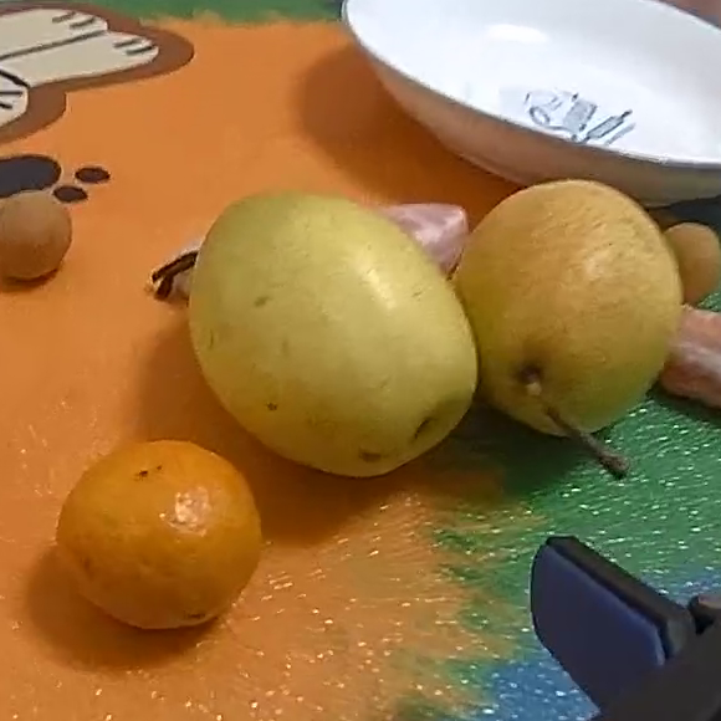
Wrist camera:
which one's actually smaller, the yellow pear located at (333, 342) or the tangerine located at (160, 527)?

tangerine

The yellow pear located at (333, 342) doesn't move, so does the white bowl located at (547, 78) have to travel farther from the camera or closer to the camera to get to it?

closer

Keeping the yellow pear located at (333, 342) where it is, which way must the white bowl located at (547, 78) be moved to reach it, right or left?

left

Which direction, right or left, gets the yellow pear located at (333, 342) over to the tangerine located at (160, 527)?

left

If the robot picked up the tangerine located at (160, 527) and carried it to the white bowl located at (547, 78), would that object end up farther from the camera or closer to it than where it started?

farther

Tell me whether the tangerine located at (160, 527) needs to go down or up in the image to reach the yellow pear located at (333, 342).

up

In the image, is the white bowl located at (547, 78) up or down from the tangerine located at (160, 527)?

up

